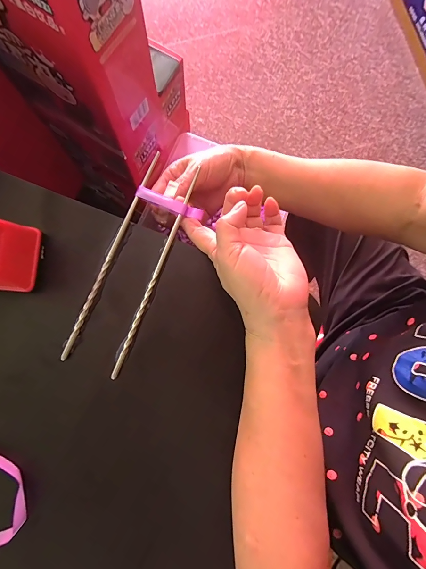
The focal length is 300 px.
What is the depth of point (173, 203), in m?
0.293
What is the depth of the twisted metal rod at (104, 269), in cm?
29.0
